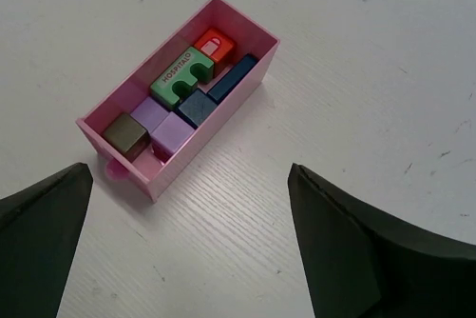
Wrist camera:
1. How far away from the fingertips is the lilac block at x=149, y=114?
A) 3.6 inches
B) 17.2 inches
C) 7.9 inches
C)
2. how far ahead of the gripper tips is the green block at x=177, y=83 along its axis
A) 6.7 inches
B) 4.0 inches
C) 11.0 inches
A)
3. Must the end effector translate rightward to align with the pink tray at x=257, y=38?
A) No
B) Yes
B)
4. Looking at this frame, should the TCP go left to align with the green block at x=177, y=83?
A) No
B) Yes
B)
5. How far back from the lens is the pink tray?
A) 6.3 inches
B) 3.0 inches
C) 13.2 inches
C)
